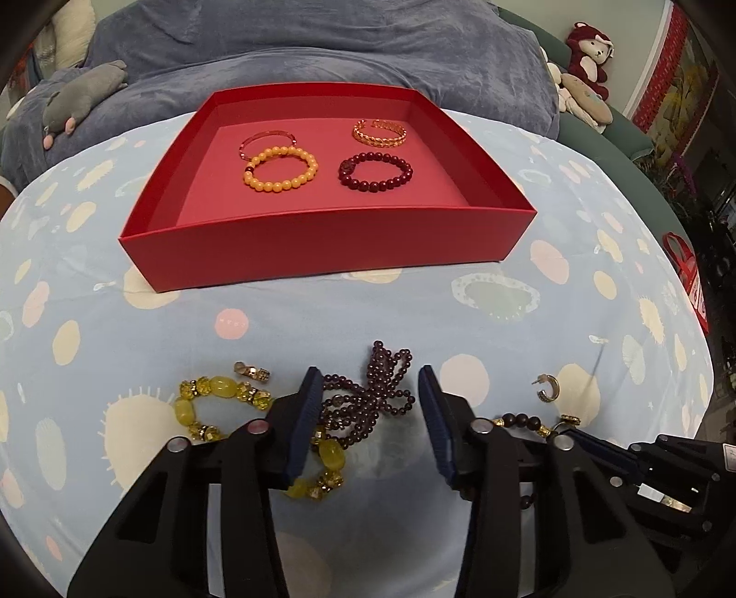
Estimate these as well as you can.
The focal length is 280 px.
Depth check: is pixel <144, 228> in front of pixel <215, 519> from the camera's point of view?
No
farther from camera: pixel <360, 61> than pixel <298, 276>?
Yes
Please report the distance between the lens and pixel <549, 306>. (Unit: inches)
7.1
depth of pixel <537, 337>
(Unit: inches)
6.4
How far is pixel <144, 286> from me, looking through this camera, in inches?
5.5
Please estimate how far pixel <537, 337> lies from pixel <144, 228>. (Unit: inches)
10.0
